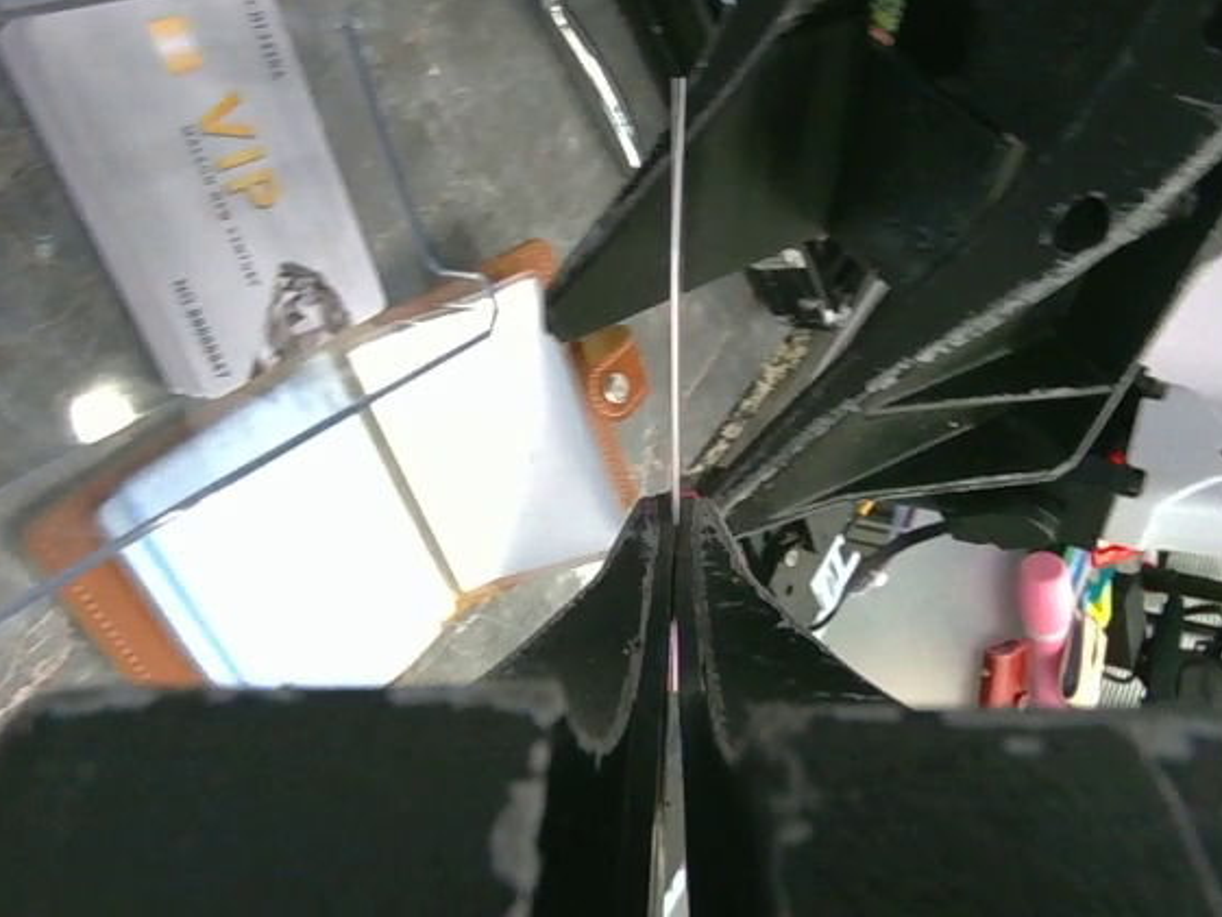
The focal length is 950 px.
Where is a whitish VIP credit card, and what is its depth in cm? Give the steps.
Location: (155, 77)
Opposite edges: (85, 224), (315, 109)
Apparent span = √((315 − 85)² + (224 − 109)²) = 257 px
True span ≈ 6.4 cm
Depth = focal length × true span / apparent span = 950 × 6.4 / 257 = 23.7 cm
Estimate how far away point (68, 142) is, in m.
0.208
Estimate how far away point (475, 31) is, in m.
0.294
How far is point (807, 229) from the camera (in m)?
0.226
